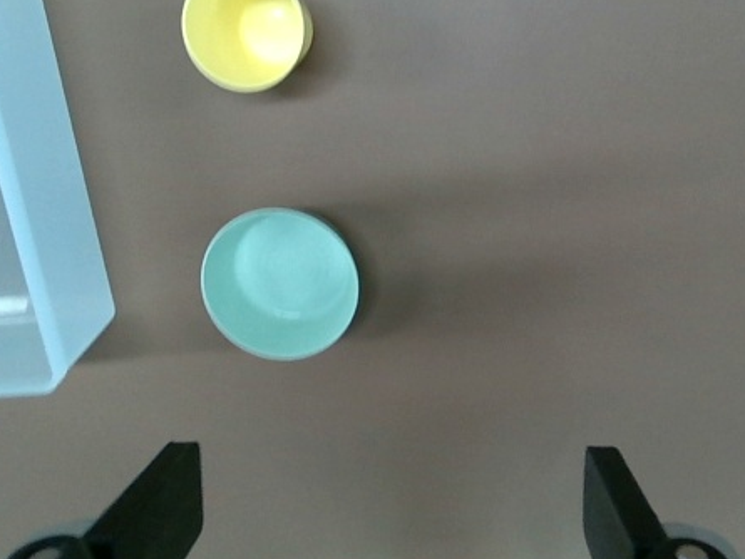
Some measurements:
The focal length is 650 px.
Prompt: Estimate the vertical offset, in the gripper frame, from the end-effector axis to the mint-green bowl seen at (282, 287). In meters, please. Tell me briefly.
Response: It's 0.034 meters down in the gripper's frame.

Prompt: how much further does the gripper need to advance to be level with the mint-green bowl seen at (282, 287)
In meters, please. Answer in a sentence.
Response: Ignoring sideways offset, the mint-green bowl seen at (282, 287) is ahead of the fingertips along the gripper's axis by 0.377 meters.

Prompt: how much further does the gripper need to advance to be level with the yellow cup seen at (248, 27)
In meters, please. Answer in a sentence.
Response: Ignoring sideways offset, the yellow cup seen at (248, 27) is ahead of the fingertips along the gripper's axis by 0.336 meters.

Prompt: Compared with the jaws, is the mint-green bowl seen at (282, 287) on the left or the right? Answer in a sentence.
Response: To reach the mint-green bowl seen at (282, 287), the hand has to go left.

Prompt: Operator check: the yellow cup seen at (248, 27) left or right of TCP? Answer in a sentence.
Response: To center on the yellow cup seen at (248, 27), the arm must translate left.

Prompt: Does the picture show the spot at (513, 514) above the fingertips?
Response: No.

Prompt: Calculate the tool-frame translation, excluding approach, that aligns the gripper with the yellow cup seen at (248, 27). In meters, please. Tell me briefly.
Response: It's 0.131 meters left and 0.171 meters up.

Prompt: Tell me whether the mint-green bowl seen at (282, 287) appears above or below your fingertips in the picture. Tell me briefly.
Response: In the picture, the mint-green bowl seen at (282, 287) is above the fingertips.

